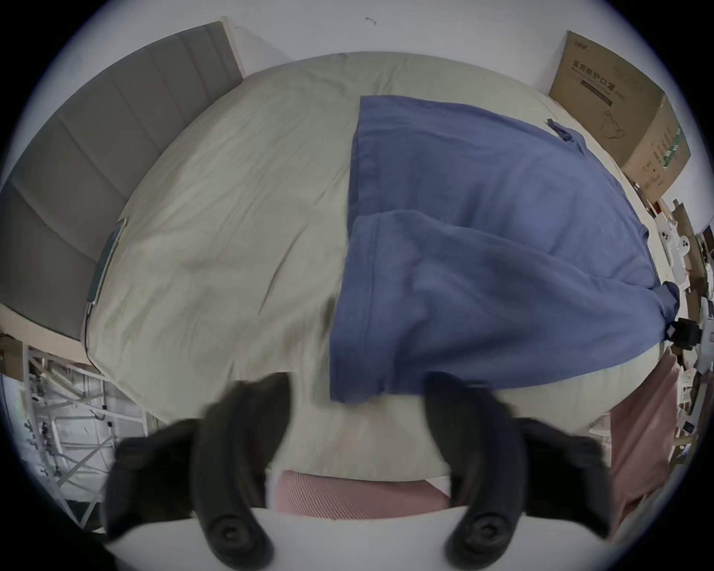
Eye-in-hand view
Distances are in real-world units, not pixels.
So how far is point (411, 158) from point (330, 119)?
Roughly 14.4 cm

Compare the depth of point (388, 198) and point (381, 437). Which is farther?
Point (388, 198)

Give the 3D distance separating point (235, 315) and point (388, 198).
Roughly 15.6 cm

